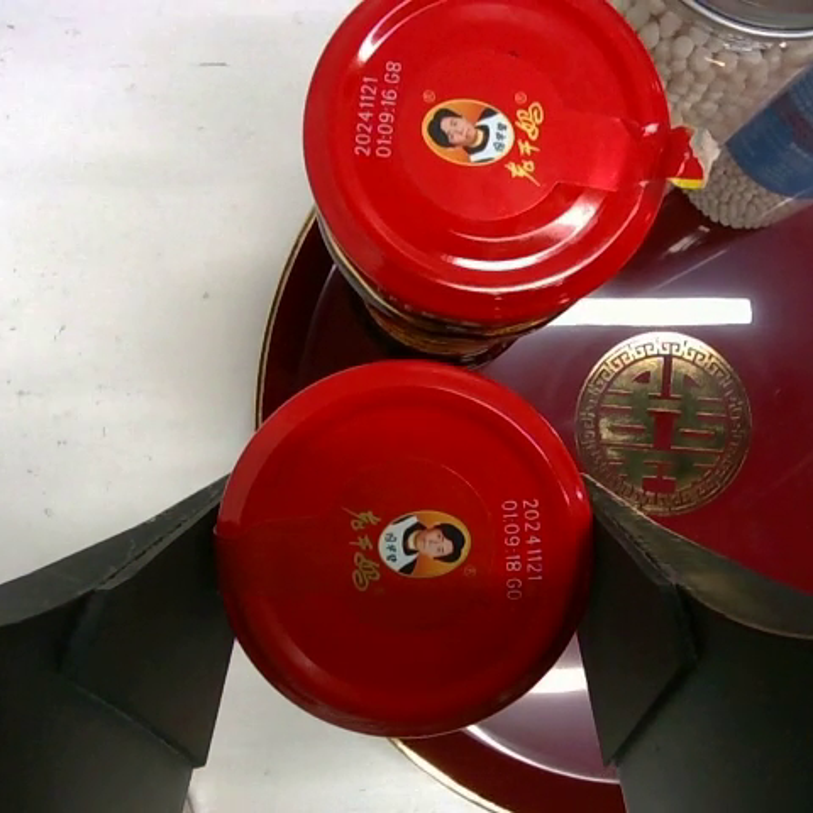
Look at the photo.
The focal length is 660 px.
To fit around the red-lidded jar @ column 403, row 529, the fingers should spread 2.5 inches.
Of the red-lidded jar @ column 403, row 529 and the tray, the one nearer the lens is the red-lidded jar.
